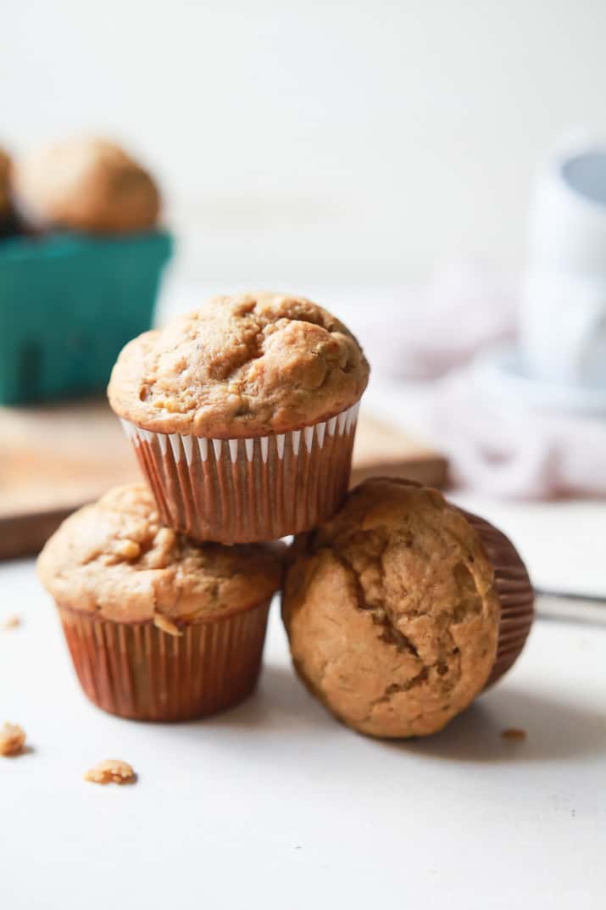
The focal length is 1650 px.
Could you tell me how far apart the paper muffin liner at 247,478 and the spot at 167,650 really are, in centimetres? Round it.
6 centimetres

Distance from camera to the paper muffin liner at 247,478: does it exceed 100 centimetres? (yes/no)
no

Give me the range from the camera to the muffin at 404,609. Answer in centimetres. Round it.
46 centimetres

how about the spot at 420,743, is it farther than 20 centimetres from the camera
(yes/no)
yes

Guess how far the spot at 167,650 is from the lens. Answer in centimetres. Round it.
47 centimetres

What's the depth of the spot at 100,611 in this frame, in centimetres? Round it.
47 centimetres

